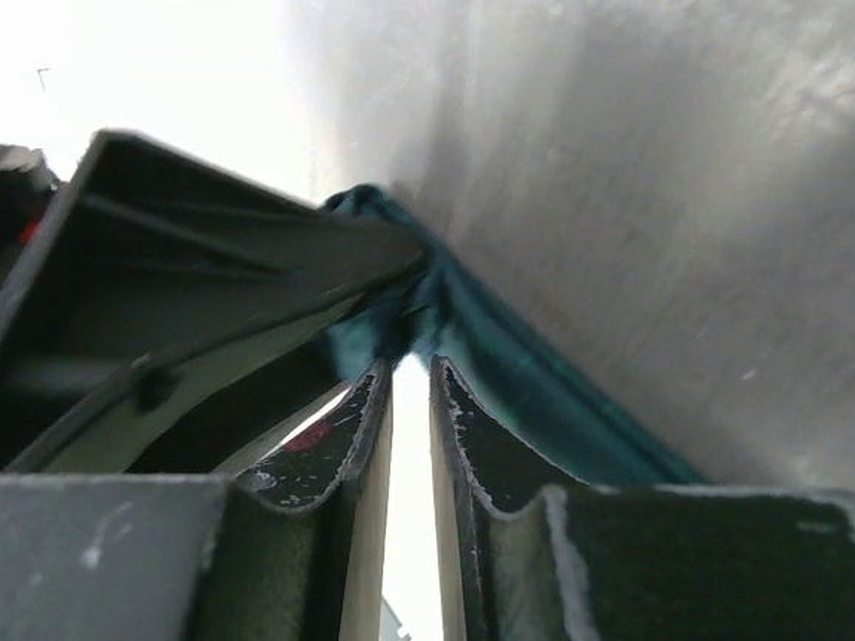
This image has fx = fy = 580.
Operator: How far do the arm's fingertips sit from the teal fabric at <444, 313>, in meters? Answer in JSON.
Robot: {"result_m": 0.017}
